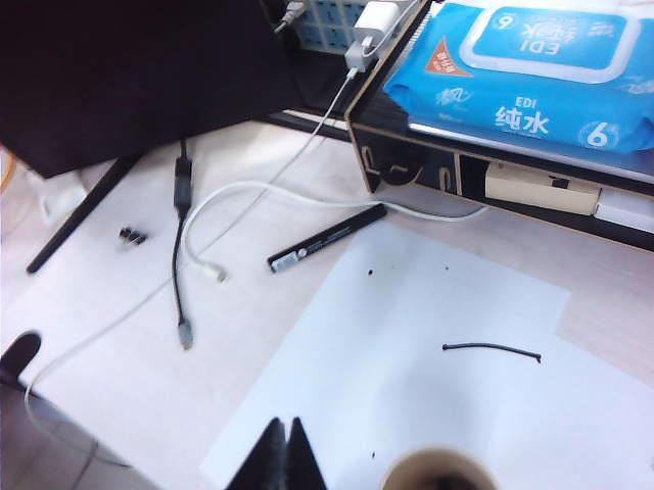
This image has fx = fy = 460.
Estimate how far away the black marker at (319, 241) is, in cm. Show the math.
True size ≈ 13.7 cm
Edges: (269, 266), (385, 210)
Size in the image = √((385 - 269)² + (266 - 210)²) = 129 px
Distance = focal length × true size / size in the image = 460 × 13.7 / 129 = 48.9 cm
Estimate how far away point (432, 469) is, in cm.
30.4
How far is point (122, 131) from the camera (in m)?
0.561
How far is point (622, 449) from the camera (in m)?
0.341
